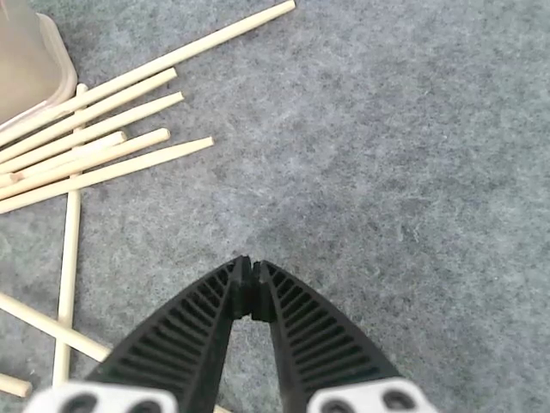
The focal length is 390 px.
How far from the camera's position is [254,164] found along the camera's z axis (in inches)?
6.90

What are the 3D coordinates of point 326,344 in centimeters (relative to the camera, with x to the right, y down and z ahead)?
(1.0, 3.2, 8.9)

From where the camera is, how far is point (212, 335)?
9.3cm

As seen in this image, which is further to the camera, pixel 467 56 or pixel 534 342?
pixel 467 56

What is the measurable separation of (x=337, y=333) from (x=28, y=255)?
0.158m

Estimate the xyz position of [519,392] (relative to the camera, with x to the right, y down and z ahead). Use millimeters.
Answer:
(81, 64, 133)

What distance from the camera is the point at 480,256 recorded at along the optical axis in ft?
0.486

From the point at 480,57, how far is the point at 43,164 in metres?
0.208

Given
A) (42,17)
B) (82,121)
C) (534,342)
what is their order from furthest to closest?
(42,17), (82,121), (534,342)

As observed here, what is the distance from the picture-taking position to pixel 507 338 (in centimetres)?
13.8

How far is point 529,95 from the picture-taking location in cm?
16.4

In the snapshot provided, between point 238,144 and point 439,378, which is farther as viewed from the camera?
point 238,144

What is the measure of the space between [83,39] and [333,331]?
21.4 cm

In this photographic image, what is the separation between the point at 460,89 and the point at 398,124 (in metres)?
0.031

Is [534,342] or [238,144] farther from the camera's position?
[238,144]

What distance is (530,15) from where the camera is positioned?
0.175 metres

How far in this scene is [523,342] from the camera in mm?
137

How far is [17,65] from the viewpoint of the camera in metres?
0.178

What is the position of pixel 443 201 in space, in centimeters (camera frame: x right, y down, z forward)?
(6.5, -0.2, 15.7)

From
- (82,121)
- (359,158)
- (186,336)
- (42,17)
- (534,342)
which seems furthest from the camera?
(42,17)

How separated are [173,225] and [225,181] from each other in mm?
31

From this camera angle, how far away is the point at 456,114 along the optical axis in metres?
0.167

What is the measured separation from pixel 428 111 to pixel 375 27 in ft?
0.167
